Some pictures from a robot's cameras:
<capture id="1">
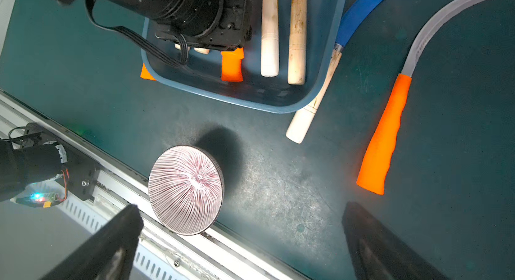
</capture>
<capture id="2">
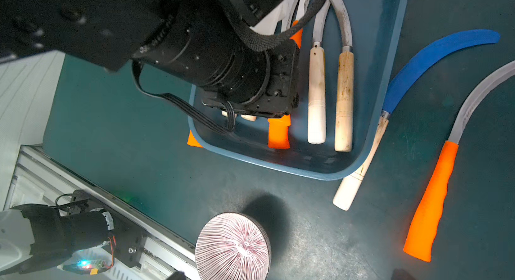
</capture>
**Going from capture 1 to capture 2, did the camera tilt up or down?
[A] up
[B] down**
A

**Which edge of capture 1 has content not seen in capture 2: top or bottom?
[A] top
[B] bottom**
B

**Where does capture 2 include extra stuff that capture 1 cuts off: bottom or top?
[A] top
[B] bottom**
A

